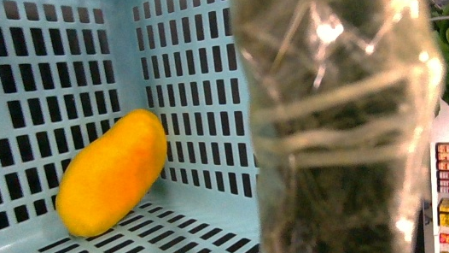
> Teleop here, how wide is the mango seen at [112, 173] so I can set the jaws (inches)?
2.6 in
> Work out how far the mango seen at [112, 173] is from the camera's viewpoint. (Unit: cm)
28.1 cm
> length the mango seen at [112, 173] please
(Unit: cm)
10.9 cm
